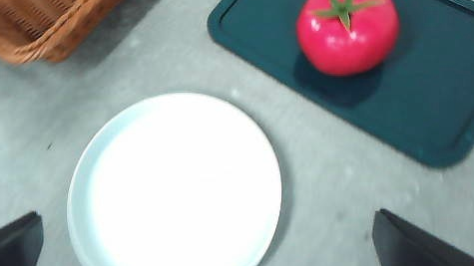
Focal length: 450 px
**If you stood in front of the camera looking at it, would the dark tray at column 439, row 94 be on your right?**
no

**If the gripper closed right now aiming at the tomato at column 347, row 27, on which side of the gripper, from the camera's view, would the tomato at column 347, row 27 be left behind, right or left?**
right

